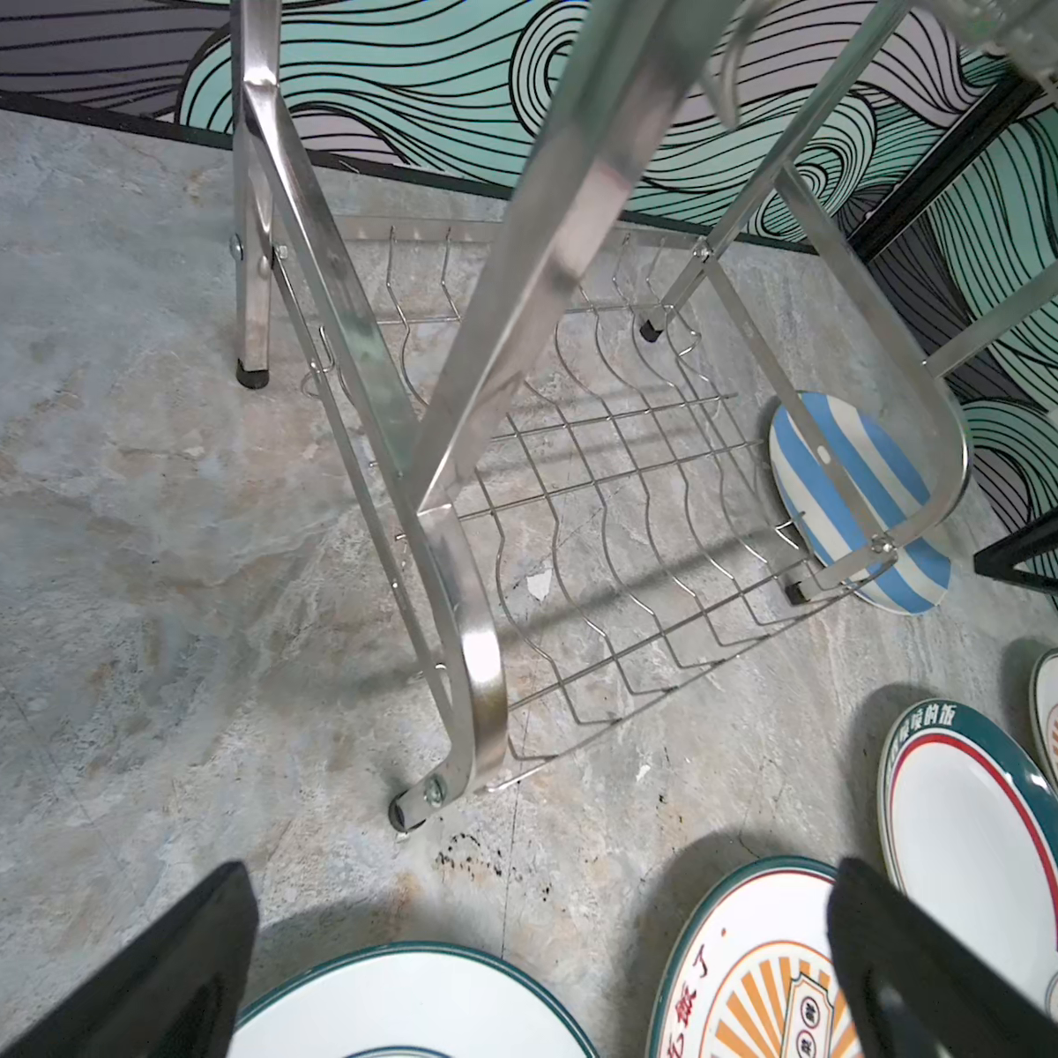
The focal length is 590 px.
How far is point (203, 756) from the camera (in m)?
0.244
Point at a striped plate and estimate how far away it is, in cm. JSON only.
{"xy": [909, 589], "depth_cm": 50.1}
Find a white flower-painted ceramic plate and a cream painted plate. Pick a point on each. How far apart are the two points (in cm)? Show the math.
White flower-painted ceramic plate: pixel (979, 835), depth ≈ 41.4 cm
Cream painted plate: pixel (433, 1001), depth ≈ 22.9 cm
Gap in the image plane ≈ 34.9 cm
Depth gap = 41.4 − 22.9 = 18.5 cm
Distance = √(gap in the image plane² + depth gap²) = √(34.9² + 18.5²) = 39.5 cm
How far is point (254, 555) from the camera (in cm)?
28.5
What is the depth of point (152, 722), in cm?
24.1
